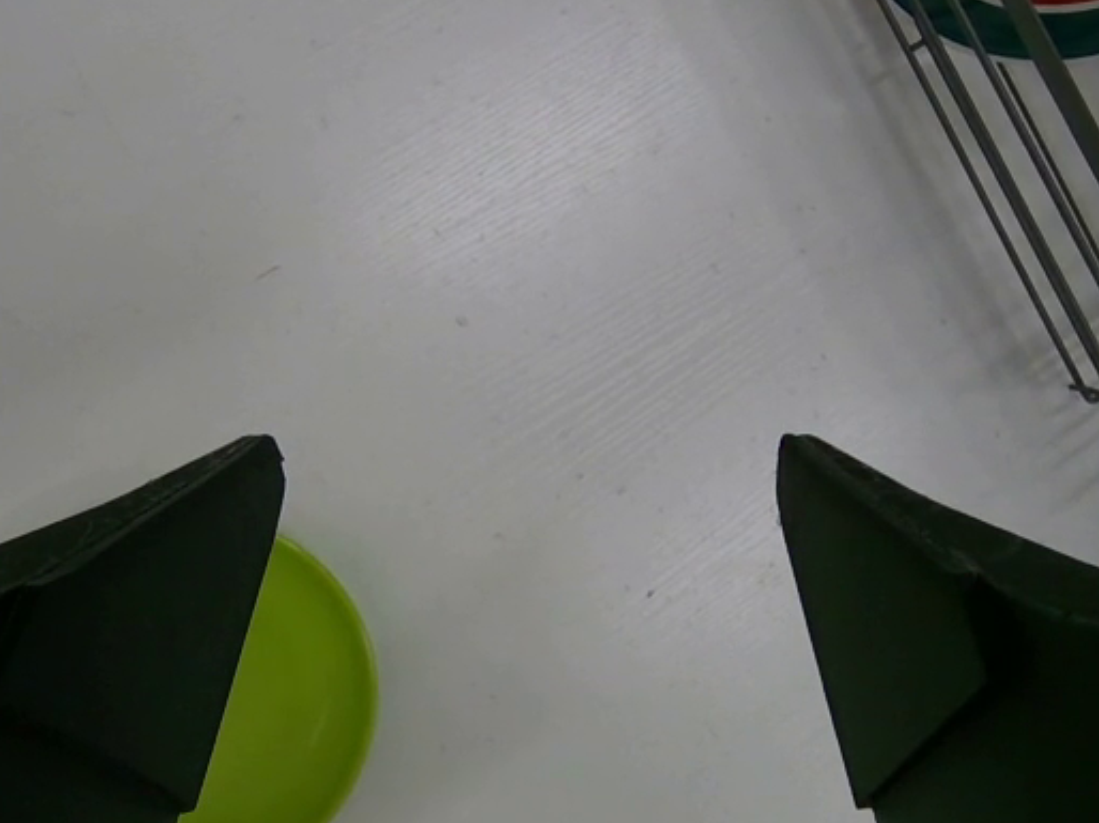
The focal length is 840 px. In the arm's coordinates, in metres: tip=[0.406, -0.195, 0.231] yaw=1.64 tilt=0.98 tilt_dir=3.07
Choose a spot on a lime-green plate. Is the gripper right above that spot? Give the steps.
Lime-green plate: at (289, 751)
Spot straight below the gripper: (445, 438)
Gap right in the picture ≈ -0.062 m
Gap up in the picture ≈ -0.126 m
Picture right, in the arm's axes = (cos(yaw), sin(yaw)) = (cos(1.64), sin(1.64)) = (-0.069, 0.998)
Picture up, in the arm's axes = (-sin(yaw), cos(yaw)) = (-0.998, -0.069)
Move = gap right × picture right + gap up × picture up = -0.062 × (-0.069, 0.998) + (-0.126) × (-0.998, -0.069) = (0.130, -0.053) m
Target = tip + move = (0.406, -0.195) + (0.130, -0.053) = (0.536, -0.248) m
Length of the move = √(0.130² + (-0.053)²) = 0.140 m
Lined up (within 0.02 m)? 0.140 ≥ 0.02, so no
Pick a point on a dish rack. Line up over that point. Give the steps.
Dish rack: at (1097, 157)
Spot straight below the gripper: (445, 438)
Gap right in the picture ≈ 0.230 m
Gap up in the picture ≈ 0.100 m
Picture right, in the arm's axes = (cos(yaw), sin(yaw)) = (cos(1.64), sin(1.64)) = (-0.069, 0.998)
Picture up, in the arm's axes = (-sin(yaw), cos(yaw)) = (-0.998, -0.069)
Move = gap right × picture right + gap up × picture up = 0.230 × (-0.069, 0.998) + 0.100 × (-0.998, -0.069) = (-0.116, 0.223) m
Target = tip + move = (0.406, -0.195) + (-0.116, 0.223) = (0.290, 0.028) m
Length of the move = √((-0.116)² + 0.223²) = 0.251 m
Lined up before moving (within 0.02 m)? 0.251 ≥ 0.02, so no
